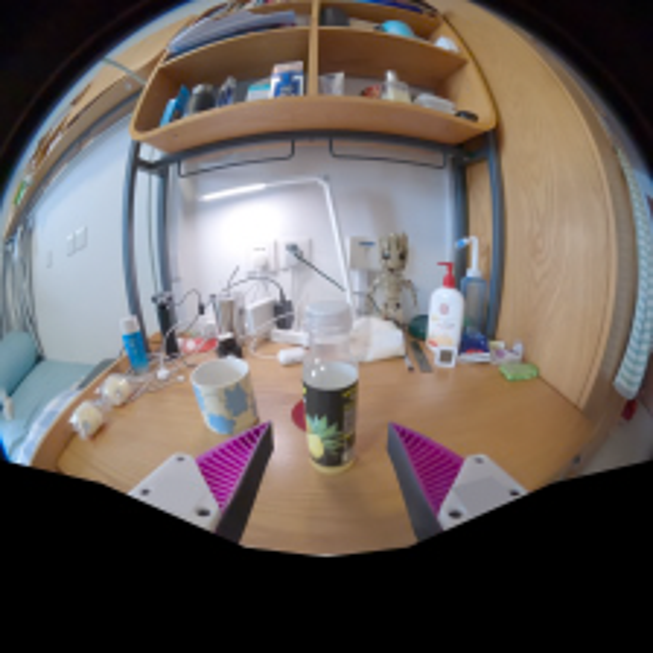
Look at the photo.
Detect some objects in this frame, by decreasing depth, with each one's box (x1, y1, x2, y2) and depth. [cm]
1. white power adapter: [245, 297, 274, 335], 56.8 cm
2. clear blue pump bottle: [455, 236, 487, 335], 52.1 cm
3. groot figurine: [370, 233, 417, 326], 51.6 cm
4. white tissue: [350, 318, 405, 361], 50.8 cm
5. white pump bottle: [426, 262, 464, 350], 47.4 cm
6. blue spray can: [120, 315, 149, 373], 40.7 cm
7. green plastic packet: [498, 361, 539, 382], 38.7 cm
8. red round coaster: [292, 399, 306, 431], 34.1 cm
9. blue floral mug: [192, 356, 259, 437], 27.8 cm
10. clear plastic bottle: [303, 300, 359, 472], 20.8 cm

